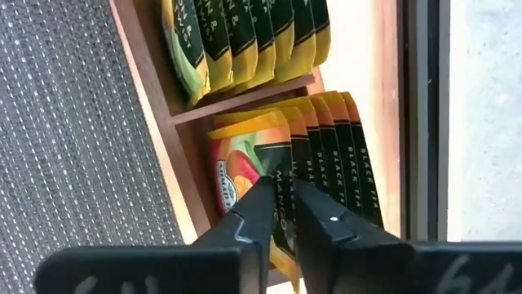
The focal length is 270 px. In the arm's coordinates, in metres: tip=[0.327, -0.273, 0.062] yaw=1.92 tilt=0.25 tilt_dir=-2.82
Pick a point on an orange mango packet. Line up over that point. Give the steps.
Orange mango packet: at (244, 176)
Where the gripper would land: (275, 163)
Gap right in the image: about -0.018 m
Gap up in the image: about 0.004 m
Image right, in the arm's axes = (cos(yaw), sin(yaw)) = (cos(1.92), sin(1.92)) = (-0.342, 0.940)
Image up, in the arm's axes = (-sin(yaw), cos(yaw)) = (-0.940, -0.342)
Move = gap right * image right + gap up * image up = -0.018 * (-0.342, 0.940) + 0.004 * (-0.940, -0.342) = (0.002, -0.018) m
New position = tip + move = (0.327, -0.273) + (0.002, -0.018) = (0.329, -0.291) m
Distance to move = sqrt(0.002^2 + (-0.018)^2) = 0.018 m
Lined up to begin with (within 0.02 m)? 0.018 < 0.02, so yes
